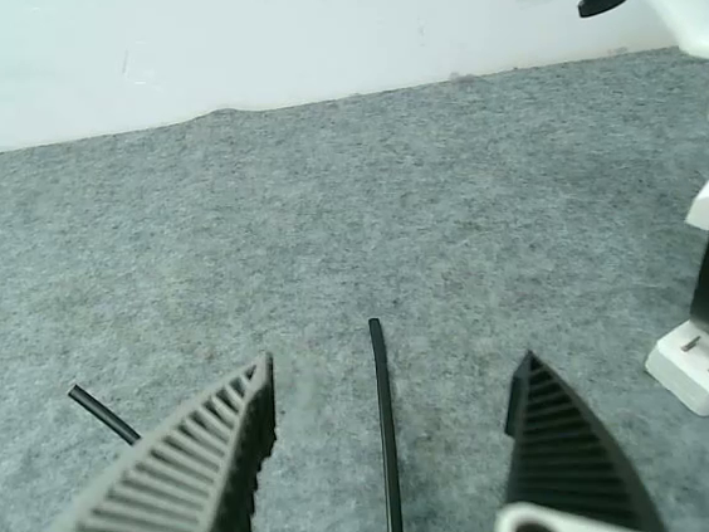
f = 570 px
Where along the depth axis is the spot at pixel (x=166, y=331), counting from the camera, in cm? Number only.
29.2
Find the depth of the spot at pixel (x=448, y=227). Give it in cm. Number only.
32.5
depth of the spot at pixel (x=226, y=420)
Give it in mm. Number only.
100
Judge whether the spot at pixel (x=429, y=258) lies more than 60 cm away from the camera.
Nope
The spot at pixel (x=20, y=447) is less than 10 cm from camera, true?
Nope
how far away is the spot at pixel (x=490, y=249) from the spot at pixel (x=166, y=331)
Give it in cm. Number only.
17.7
